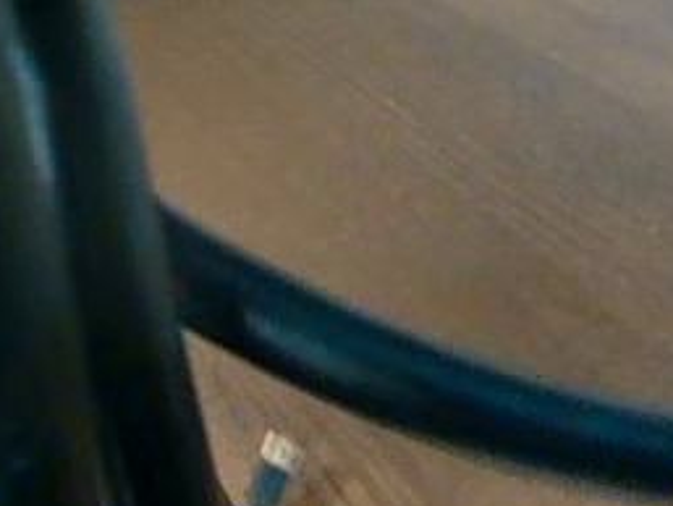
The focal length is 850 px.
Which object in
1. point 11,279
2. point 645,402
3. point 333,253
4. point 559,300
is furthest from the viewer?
point 333,253

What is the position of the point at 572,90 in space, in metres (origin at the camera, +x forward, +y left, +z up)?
(0.518, -0.130, 0.093)

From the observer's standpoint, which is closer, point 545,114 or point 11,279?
point 11,279

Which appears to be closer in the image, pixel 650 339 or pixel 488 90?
pixel 650 339

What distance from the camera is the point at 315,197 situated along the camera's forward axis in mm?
500

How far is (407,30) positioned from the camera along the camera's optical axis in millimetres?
576

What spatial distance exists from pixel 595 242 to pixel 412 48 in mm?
184

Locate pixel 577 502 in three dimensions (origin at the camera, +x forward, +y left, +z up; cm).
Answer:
(37.8, -9.5, -10.1)

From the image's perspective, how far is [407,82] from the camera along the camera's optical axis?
0.546m

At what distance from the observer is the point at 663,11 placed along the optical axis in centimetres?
54.4

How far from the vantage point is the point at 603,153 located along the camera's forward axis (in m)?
0.487

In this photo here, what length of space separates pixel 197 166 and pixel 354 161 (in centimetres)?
9.8

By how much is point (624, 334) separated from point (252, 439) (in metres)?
0.176

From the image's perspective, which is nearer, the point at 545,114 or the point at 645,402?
the point at 645,402

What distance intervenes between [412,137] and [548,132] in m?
0.073

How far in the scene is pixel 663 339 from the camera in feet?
1.370

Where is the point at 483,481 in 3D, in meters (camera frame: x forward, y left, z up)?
(0.389, -0.060, -0.097)

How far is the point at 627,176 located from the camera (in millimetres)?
476

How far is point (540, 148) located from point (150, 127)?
24.3 centimetres

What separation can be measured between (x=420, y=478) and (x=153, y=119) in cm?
30.0

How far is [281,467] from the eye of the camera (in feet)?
1.322

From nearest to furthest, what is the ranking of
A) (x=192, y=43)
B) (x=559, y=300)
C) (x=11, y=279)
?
1. (x=11, y=279)
2. (x=559, y=300)
3. (x=192, y=43)

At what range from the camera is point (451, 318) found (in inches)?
17.28
